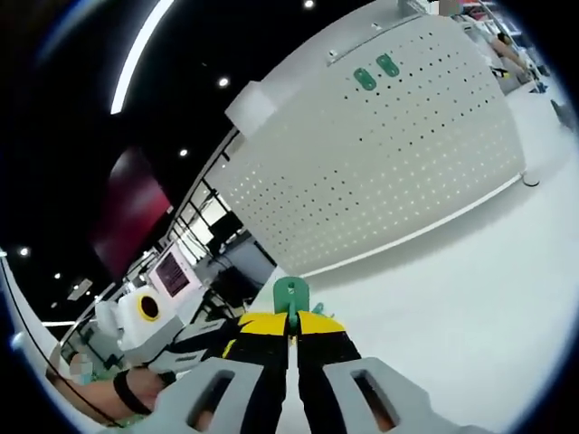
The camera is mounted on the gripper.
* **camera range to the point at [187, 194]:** 479.6 cm
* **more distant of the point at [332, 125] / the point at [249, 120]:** the point at [249, 120]
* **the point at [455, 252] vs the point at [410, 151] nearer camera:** the point at [455, 252]
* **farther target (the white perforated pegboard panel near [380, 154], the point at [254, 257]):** the point at [254, 257]
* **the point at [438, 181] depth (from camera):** 27.7 cm
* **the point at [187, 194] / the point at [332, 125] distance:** 545.1 cm
